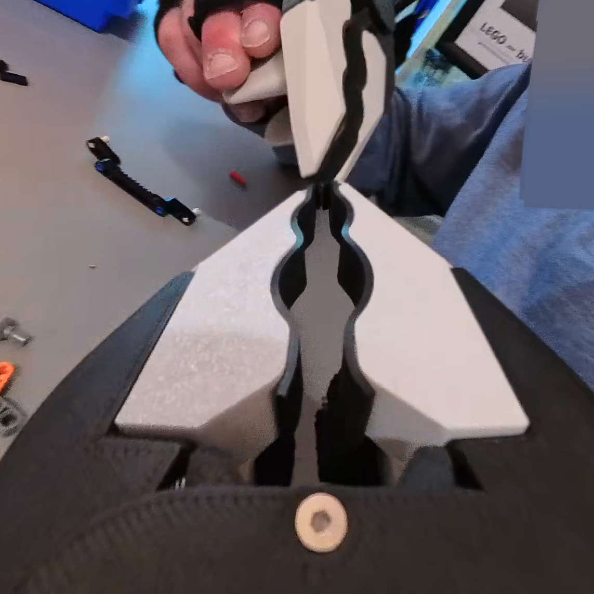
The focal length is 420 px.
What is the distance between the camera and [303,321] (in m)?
0.30

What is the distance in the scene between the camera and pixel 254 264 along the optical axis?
0.318 ft

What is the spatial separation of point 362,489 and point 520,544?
1.8 centimetres

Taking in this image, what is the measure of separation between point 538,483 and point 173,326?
0.07 m

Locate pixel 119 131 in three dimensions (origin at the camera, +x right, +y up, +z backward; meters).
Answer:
(-0.135, 0.130, -0.315)

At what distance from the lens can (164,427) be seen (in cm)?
6.9

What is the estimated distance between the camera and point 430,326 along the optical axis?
8.1cm

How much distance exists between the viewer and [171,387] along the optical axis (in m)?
0.07

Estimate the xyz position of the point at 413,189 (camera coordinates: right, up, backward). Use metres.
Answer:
(0.127, 0.118, -0.426)

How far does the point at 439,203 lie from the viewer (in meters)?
0.42

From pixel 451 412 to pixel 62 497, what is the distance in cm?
5.6

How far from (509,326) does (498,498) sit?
0.03 metres

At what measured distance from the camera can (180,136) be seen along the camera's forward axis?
0.35 m

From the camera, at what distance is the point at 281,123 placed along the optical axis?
197mm

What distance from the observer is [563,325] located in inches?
8.69

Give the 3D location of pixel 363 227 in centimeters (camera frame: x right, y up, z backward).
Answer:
(1.8, 1.9, -10.6)
